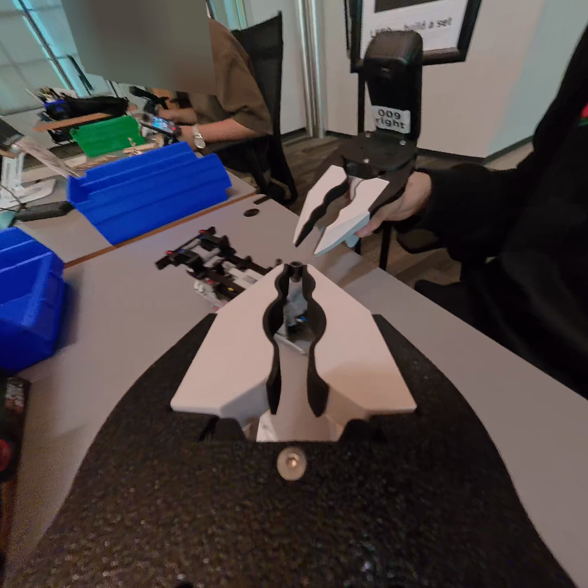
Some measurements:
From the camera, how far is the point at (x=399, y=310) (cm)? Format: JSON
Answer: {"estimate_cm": 29.2}
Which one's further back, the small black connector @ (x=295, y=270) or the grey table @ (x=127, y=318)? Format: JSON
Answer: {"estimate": "grey table"}
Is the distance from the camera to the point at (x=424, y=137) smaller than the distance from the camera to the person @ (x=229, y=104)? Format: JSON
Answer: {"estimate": false}
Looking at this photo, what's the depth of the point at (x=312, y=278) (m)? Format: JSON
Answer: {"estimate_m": 0.120}
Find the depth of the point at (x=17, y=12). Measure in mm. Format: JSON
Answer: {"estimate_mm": 4030}
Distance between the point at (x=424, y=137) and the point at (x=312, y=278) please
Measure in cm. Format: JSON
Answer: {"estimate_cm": 308.7}
